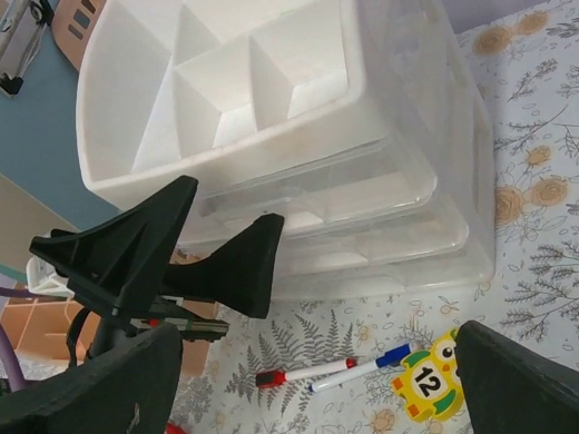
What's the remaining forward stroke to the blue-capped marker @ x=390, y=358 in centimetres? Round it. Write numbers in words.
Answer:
Twelve centimetres
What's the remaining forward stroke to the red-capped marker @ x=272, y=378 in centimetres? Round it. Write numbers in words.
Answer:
Fourteen centimetres
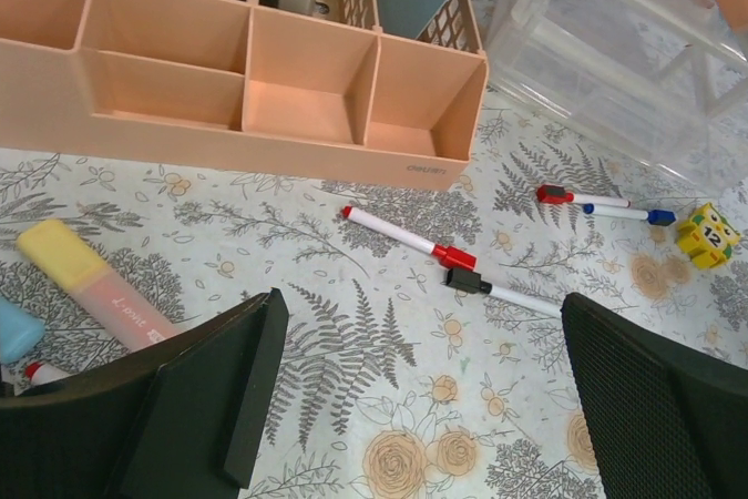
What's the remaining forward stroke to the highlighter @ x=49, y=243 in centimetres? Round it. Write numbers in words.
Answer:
Eight centimetres
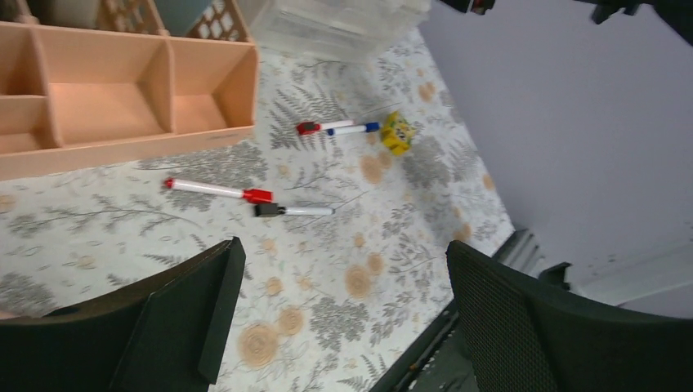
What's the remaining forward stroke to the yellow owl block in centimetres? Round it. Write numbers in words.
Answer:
Thirty-seven centimetres
